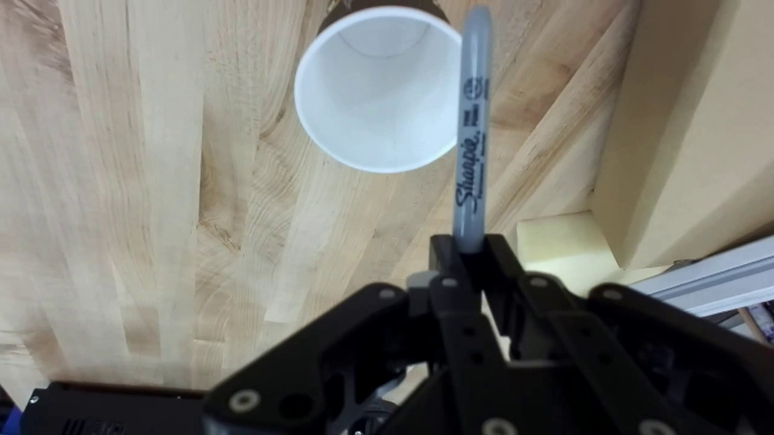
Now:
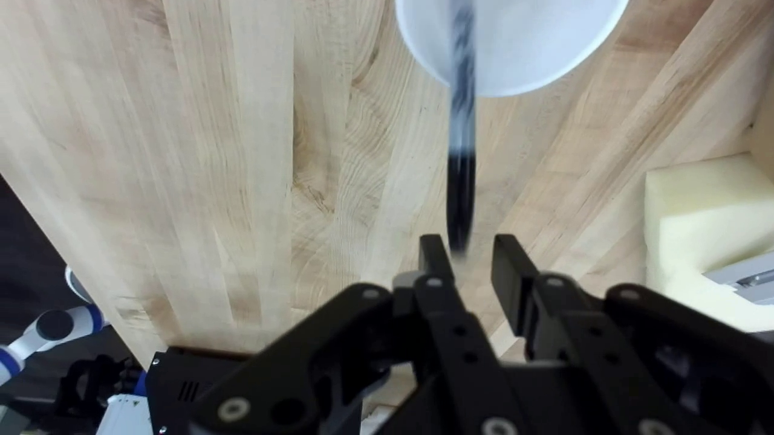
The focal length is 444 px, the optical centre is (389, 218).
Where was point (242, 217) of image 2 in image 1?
[144, 251]
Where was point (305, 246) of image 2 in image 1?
[210, 280]
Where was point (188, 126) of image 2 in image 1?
[89, 165]
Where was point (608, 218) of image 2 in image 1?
hidden
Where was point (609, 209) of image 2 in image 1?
hidden
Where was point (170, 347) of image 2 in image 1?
[53, 382]
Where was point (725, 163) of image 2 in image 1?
[574, 218]
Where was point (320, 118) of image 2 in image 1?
[228, 165]
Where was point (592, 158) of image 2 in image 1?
hidden
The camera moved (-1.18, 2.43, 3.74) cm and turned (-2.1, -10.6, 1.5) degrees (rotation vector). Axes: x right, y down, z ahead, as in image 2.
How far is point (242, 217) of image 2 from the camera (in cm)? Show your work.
Same point in image 1: (144, 251)
Lens distortion: small
Corrected for the turn = (144, 251) rotated by (2.1, 10.6, -1.5) degrees = (243, 238)
Shift in y = 238 − 217 = 21 px
Pixels from centre = 238 − 218 = 20 px
Depth = (focal length × move down − pixels from centre × move ahead) / shift = (444 × 2.43 − 20 × 3.74) / 21 = (1078.92 − 74.8) / 21 = 1004.12 / 21 = 47.8 cm
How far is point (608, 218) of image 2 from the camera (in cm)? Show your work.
Same point in image 1: hidden, so can't triangulate
Estimated depth ≈ 45.7 cm
